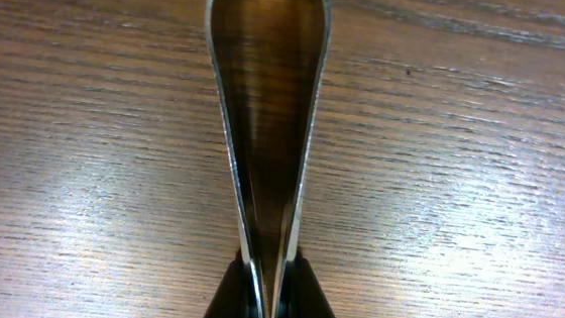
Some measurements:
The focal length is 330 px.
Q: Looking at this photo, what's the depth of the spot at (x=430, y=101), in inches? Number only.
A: 3.0
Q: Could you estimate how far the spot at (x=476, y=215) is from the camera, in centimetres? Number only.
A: 9.0
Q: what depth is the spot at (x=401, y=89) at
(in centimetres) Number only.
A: 7.4
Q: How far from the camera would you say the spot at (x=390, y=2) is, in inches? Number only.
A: 2.6
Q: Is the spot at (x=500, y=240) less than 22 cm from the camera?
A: yes
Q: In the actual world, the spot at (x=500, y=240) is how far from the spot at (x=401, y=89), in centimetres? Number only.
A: 5.7
